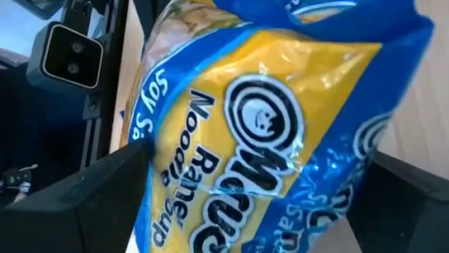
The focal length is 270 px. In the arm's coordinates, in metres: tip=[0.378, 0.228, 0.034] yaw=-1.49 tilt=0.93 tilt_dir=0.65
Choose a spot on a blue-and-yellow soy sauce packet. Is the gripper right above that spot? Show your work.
Blue-and-yellow soy sauce packet: pixel (267, 121)
Spot straight below the gripper: (234, 150)
Error right in the picture ≈ 0.027 m
Error up in the picture ≈ 0.000 m
Picture right, in the arm's axes = (cos(yaw), sin(yaw)) = (cos(-1.49), sin(-1.49)) = (0.081, -0.997)
Picture up, in the arm's axes = (-sin(yaw), cos(yaw)) = (0.997, 0.081)
Move = error right · picture right + error up · picture up = 0.027 · (0.081, -0.997) + 0.000 · (0.997, 0.081) = (0.002, -0.027) m
New position = tip + move = (0.378, 0.228) + (0.002, -0.027) = (0.380, 0.201) m
Length of the move = √(0.002² + (-0.027)²) = 0.027 m
Lined up (within 0.02 m)? 0.027 ≥ 0.02, so no
